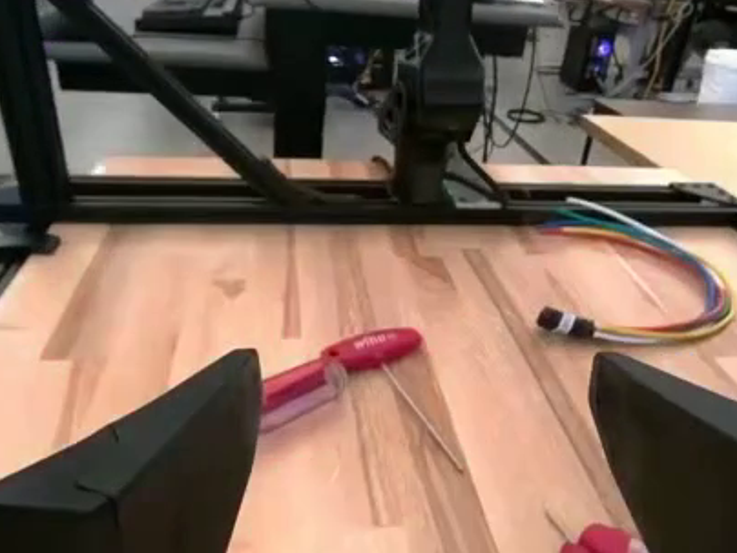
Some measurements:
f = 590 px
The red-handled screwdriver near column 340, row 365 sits 38.5 centimeters from the camera.
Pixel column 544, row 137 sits 357.4 centimeters from the camera.
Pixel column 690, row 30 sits 367.4 centimeters from the camera.
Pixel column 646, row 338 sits 45.0 centimeters from the camera.
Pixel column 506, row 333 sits 45.4 centimeters from the camera.
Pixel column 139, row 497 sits 6.2 centimeters from the camera.
